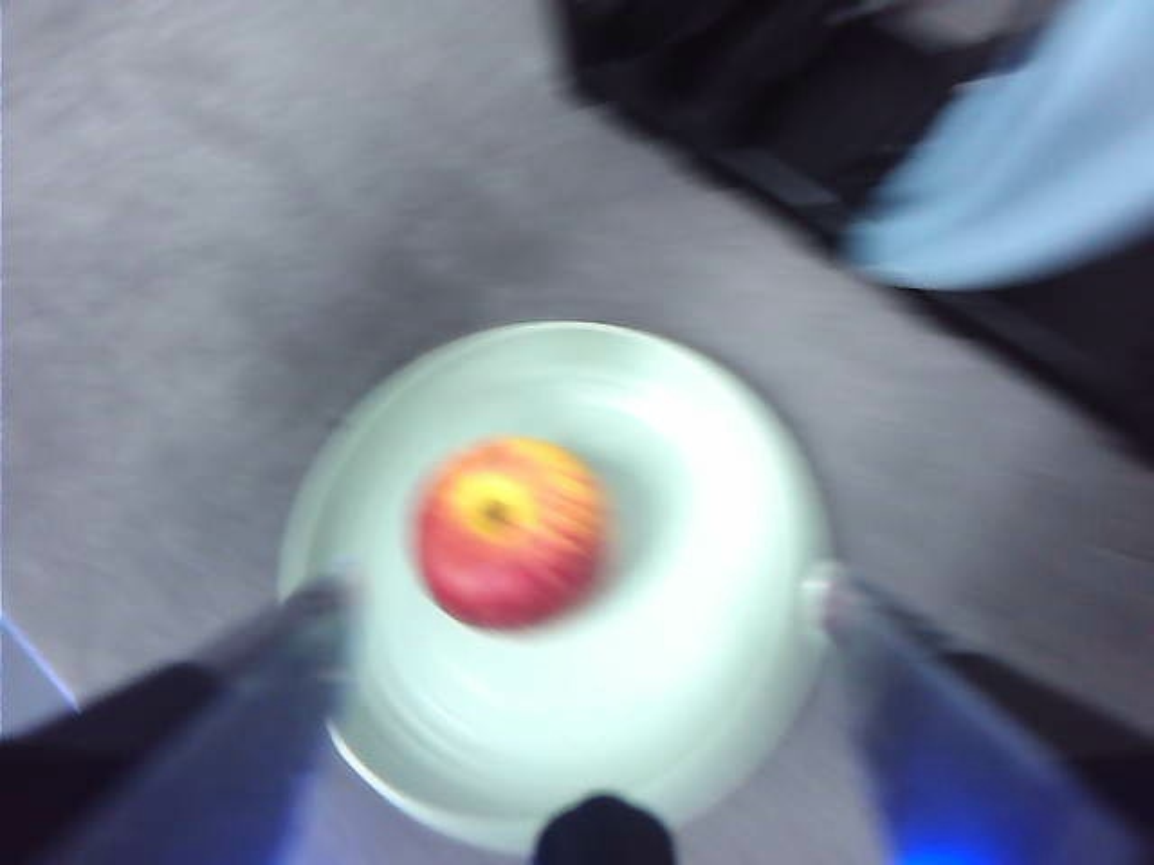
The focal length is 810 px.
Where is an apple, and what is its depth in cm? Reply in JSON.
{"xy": [511, 514], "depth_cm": 26.3}
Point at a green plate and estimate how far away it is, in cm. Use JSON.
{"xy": [655, 694], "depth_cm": 30.5}
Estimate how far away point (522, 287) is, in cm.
37.0
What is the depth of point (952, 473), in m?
0.325
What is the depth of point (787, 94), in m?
0.368
